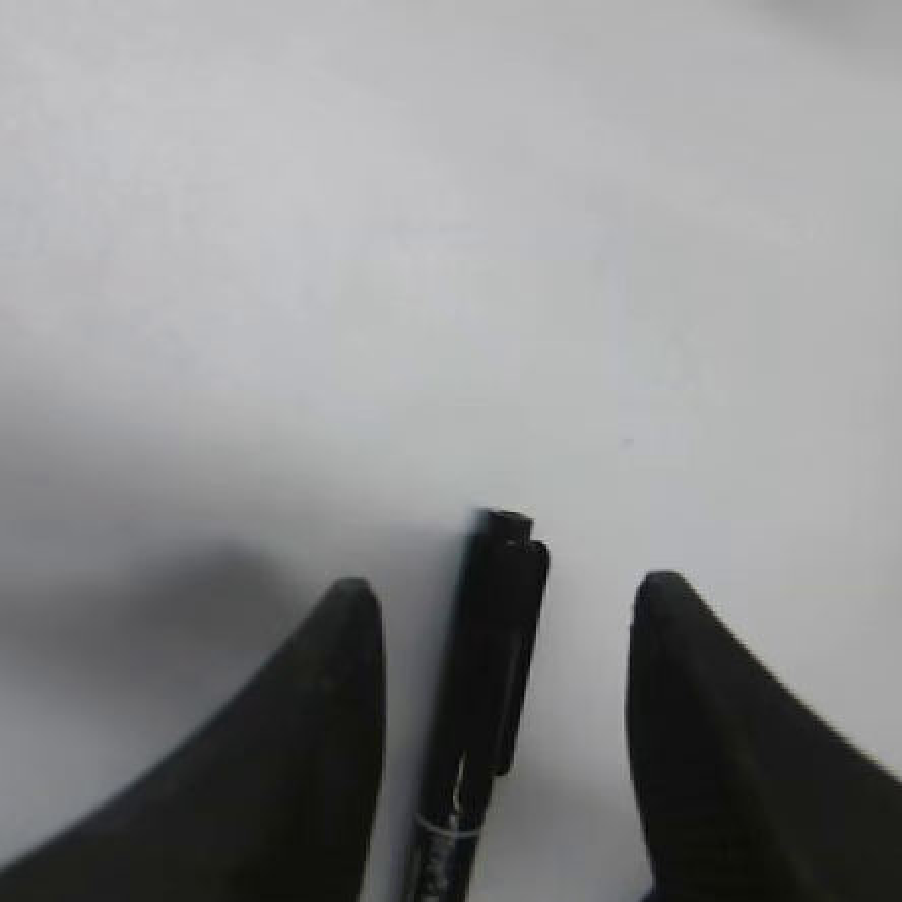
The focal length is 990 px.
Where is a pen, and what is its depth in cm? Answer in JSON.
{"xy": [476, 734], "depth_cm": 15.3}
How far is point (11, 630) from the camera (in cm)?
13.9
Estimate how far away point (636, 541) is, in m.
0.168
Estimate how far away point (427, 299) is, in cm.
15.3
